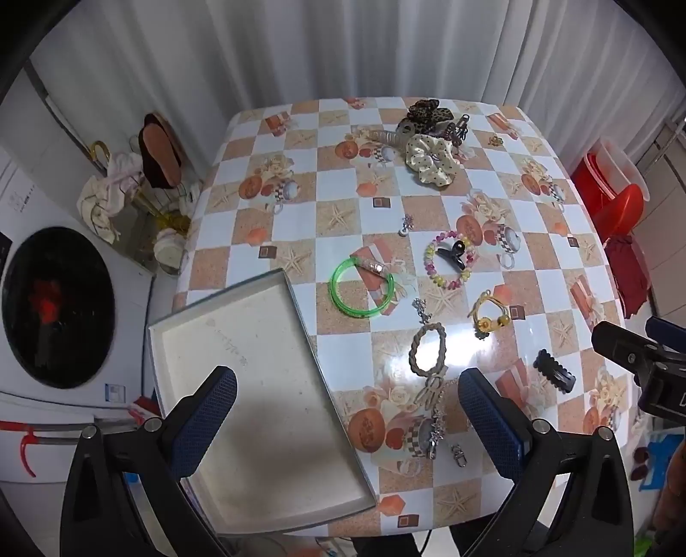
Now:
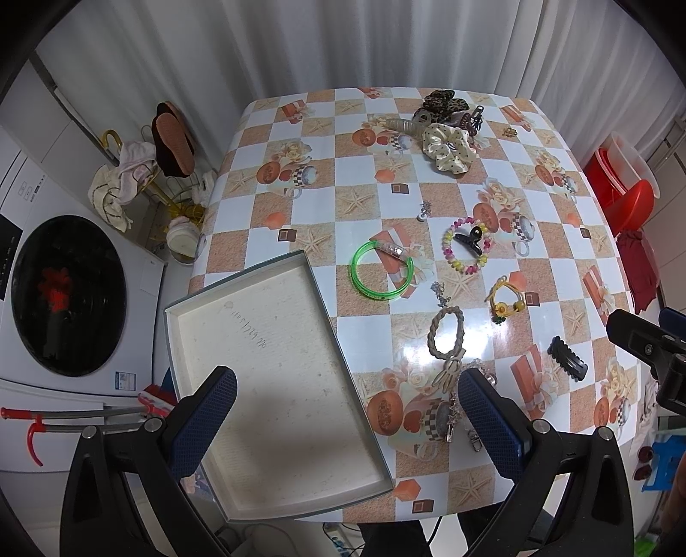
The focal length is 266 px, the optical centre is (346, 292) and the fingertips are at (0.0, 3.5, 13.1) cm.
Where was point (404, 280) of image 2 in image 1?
[385, 296]
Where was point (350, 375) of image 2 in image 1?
[329, 394]
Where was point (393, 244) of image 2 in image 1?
[374, 261]
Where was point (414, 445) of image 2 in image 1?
[397, 462]
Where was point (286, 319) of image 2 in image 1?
[267, 338]
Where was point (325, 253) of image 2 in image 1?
[305, 270]
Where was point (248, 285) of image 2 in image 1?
[230, 303]
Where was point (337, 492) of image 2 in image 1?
[321, 507]
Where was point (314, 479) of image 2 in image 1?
[298, 494]
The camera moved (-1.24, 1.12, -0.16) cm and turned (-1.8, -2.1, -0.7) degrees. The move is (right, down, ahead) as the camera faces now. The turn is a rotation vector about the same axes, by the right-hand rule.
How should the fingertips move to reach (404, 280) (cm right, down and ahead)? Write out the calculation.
Same point in image 1: (385, 296)
Lens distortion: small
Corrected for the turn = (385, 296) rotated by (1.8, 2.1, 0.7) degrees = (395, 288)
Disparity in x = 395 - 404 = -9 px, too small to triangulate
Depth: about 32.1 cm
Right of the camera: about 7.2 cm
Down from the camera: about -1.6 cm
Offset = (right, down, depth) - fingertips = (7.2, -1.6, 32.1) - (0.0, 3.5, 13.1) = (7.2, -5.1, 19.0) cm
Between the fingers? no
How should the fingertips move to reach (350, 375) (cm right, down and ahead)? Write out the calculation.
Same point in image 1: (329, 394)
Lens distortion: too large to triangulate
Depth: about 27.6 cm
Right of the camera: about 0.4 cm
Down from the camera: about 9.0 cm
Offset = (right, down, depth) - fingertips = (0.4, 9.0, 27.6) - (0.0, 3.5, 13.1) = (0.4, 5.5, 14.5) cm
Between the fingers? no
